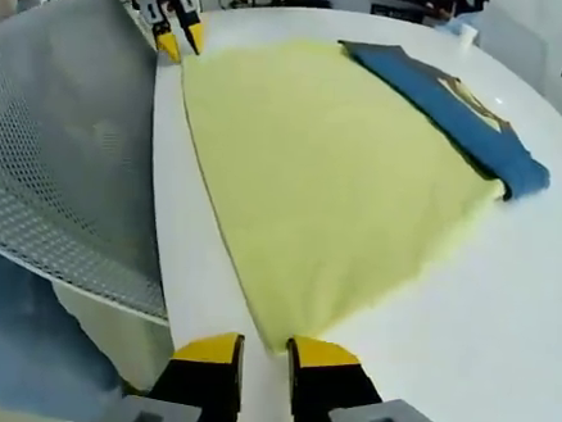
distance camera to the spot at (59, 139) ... 12 centimetres
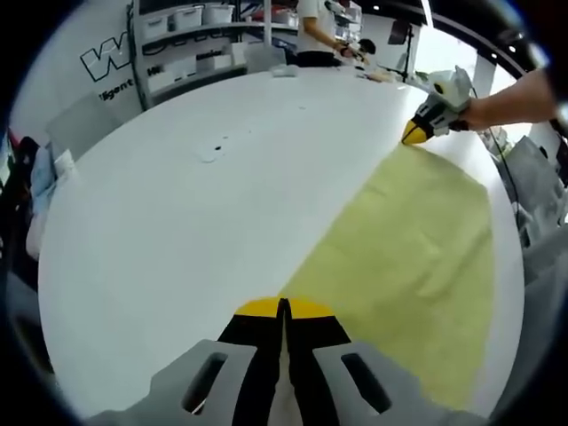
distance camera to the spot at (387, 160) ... 25 centimetres
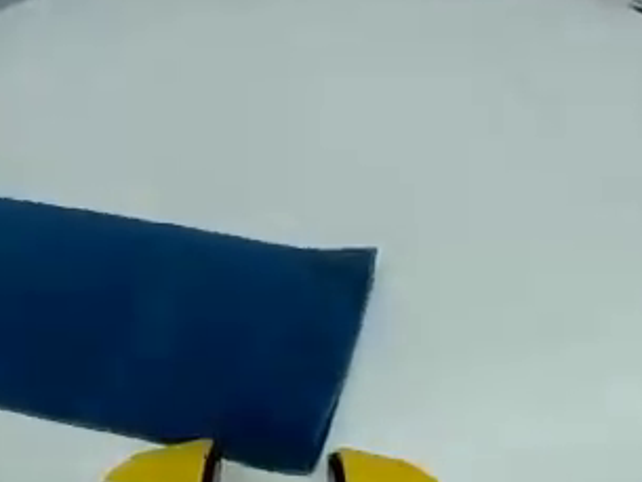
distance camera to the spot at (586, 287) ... 17 centimetres
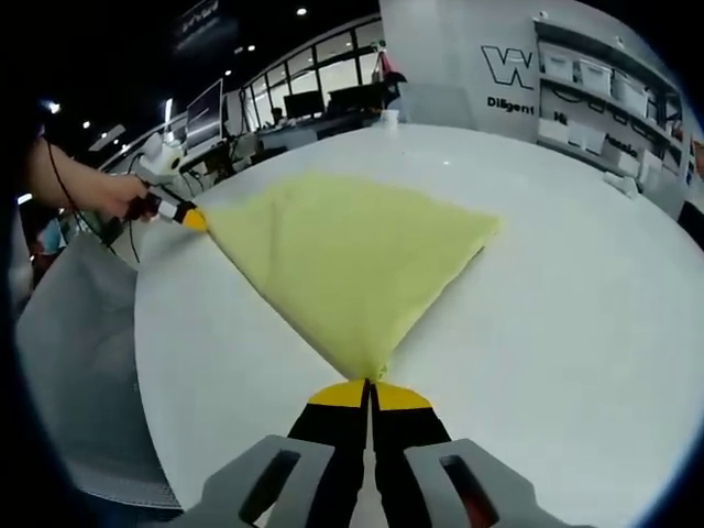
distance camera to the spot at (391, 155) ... 47 centimetres
